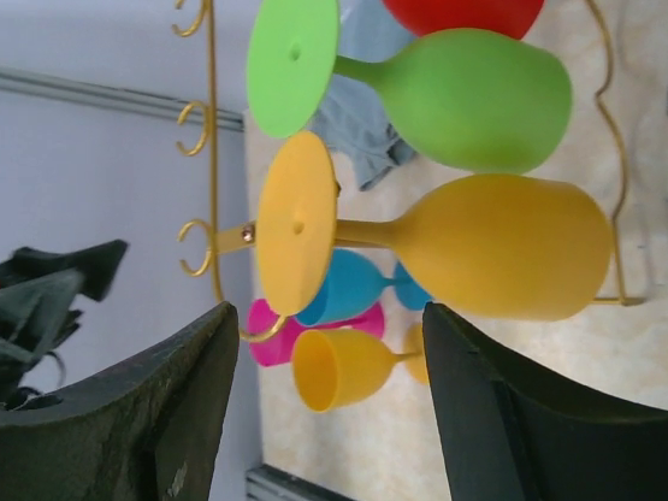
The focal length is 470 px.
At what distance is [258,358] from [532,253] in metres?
0.430

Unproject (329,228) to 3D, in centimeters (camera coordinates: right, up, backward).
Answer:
(-0.2, 0.8, -16.5)

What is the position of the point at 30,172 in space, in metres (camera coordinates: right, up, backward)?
(-0.515, 0.132, -0.805)

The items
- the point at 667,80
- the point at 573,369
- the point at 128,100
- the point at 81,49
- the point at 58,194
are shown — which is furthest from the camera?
the point at 128,100

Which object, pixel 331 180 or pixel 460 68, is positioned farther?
pixel 460 68

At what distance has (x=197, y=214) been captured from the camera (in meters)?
0.971

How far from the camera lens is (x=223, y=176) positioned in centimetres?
101.7

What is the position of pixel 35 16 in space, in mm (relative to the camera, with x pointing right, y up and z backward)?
(-423, 332, -667)

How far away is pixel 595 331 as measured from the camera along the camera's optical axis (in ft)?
1.371

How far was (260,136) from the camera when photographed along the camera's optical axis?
927mm

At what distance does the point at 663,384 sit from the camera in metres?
0.374

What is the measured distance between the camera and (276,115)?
0.210 meters

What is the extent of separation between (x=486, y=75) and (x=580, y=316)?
28.6 cm

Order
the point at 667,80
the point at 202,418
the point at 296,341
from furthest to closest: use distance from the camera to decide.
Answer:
the point at 296,341, the point at 667,80, the point at 202,418

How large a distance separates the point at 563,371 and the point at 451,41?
34.0 cm

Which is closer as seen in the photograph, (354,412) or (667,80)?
(667,80)

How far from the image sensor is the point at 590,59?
42.3 centimetres

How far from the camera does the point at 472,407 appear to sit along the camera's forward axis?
0.096 metres

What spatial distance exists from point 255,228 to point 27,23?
0.685m

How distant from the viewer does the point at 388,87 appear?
23.5cm

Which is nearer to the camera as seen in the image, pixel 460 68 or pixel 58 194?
pixel 460 68

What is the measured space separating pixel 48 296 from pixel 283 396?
20.57 inches

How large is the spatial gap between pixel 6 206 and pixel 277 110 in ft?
2.511
